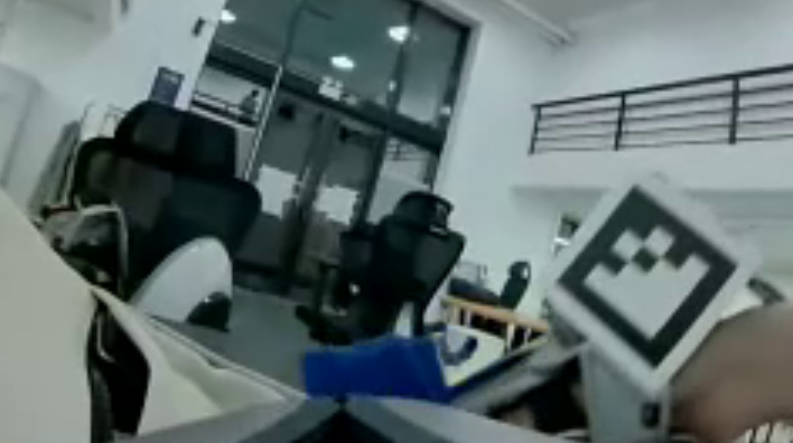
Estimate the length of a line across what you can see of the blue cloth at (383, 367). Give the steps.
Actual size: about 7.4 cm
Endpoints: (303, 365), (441, 370)
Size in the image = sqrt((441 - 303)^2 + (370 - 365)^2) = 138 px
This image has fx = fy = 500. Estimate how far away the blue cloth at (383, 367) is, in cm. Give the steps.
Distance = focal length * actual size / size in the image = 500 * 7.4 / 138 = 26.8 cm
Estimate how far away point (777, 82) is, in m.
4.09
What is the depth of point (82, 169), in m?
1.29
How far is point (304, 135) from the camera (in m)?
6.15
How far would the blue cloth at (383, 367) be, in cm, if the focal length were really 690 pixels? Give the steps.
Distance = focal length * actual size / size in the image = 690 * 7.4 / 138 = 37.0 cm
